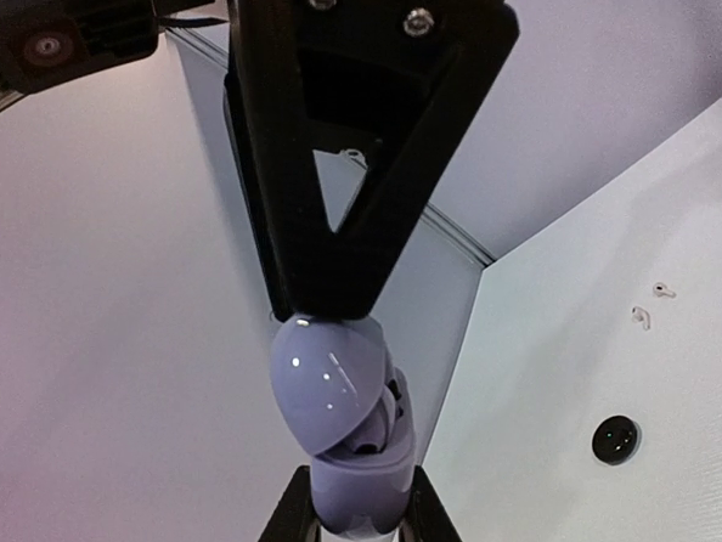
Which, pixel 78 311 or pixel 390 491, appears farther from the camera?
pixel 78 311

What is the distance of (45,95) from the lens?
556 millimetres

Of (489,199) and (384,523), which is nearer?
(384,523)

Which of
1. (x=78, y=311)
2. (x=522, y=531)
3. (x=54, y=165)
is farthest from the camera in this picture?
(x=54, y=165)

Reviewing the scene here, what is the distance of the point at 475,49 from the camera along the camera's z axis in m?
0.078

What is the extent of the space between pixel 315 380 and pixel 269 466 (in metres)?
0.511

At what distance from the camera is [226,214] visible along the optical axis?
0.661m

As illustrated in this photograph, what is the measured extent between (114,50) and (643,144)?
0.785 m

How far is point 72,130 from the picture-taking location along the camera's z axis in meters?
0.561

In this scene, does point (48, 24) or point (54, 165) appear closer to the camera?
point (48, 24)

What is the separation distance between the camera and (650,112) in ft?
1.832

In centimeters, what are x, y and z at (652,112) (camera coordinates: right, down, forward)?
(50.4, -27.4, 55.8)

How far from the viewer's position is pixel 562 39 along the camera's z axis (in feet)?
1.814

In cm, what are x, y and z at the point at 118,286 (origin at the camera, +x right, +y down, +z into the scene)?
(-33.8, 2.1, 51.0)

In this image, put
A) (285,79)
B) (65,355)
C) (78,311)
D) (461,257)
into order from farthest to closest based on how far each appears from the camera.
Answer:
1. (461,257)
2. (78,311)
3. (65,355)
4. (285,79)

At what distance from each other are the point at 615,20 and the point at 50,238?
3.024ft

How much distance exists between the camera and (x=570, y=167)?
2.303 feet

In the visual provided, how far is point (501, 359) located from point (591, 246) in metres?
0.230

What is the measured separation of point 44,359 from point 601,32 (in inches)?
37.09

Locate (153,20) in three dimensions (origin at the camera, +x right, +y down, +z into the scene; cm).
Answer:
(-5.8, -7.0, 9.1)

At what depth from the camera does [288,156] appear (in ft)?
0.239

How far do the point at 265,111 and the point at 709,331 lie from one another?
0.442 metres

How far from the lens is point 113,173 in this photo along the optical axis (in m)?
0.577
